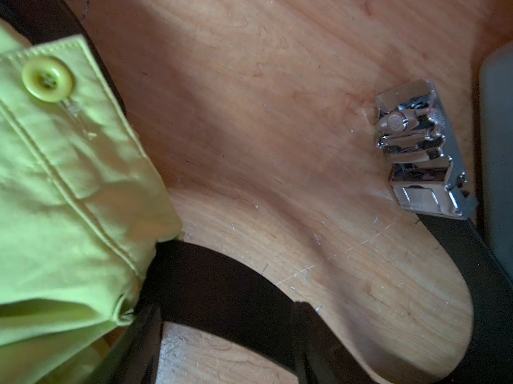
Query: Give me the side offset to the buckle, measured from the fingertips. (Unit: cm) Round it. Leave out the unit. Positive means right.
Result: 12
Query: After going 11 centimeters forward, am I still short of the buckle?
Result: No.
